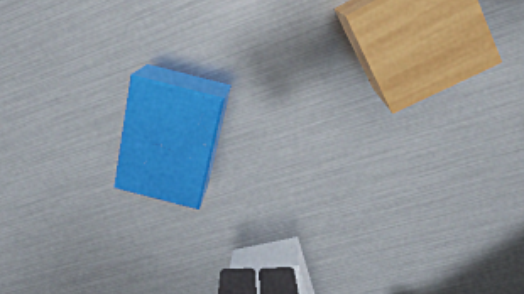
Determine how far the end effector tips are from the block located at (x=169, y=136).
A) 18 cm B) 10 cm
B) 10 cm
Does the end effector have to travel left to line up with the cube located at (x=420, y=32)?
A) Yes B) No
B) No
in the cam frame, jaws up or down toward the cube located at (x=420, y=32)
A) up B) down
A) up
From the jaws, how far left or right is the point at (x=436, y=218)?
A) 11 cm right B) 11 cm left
A) 11 cm right
